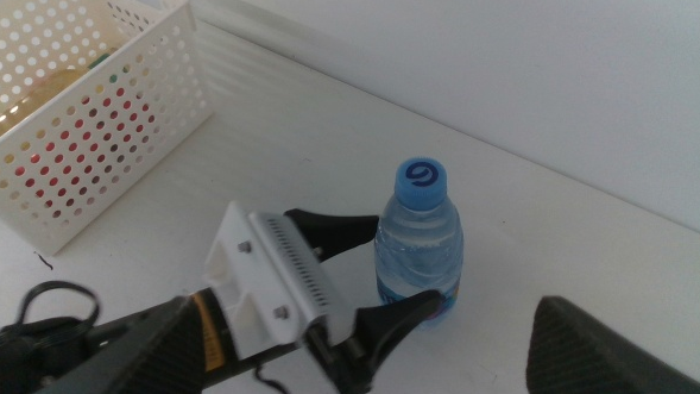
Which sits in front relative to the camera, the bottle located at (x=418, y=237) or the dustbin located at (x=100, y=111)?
the bottle
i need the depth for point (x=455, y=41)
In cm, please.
approximately 49.0 centimetres
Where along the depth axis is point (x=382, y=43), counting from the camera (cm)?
approximately 54.6 centimetres
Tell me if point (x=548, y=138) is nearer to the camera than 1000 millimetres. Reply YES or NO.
YES
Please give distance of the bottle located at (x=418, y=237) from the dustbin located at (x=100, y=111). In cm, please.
approximately 29.7 centimetres
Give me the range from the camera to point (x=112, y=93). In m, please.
approximately 0.457 metres
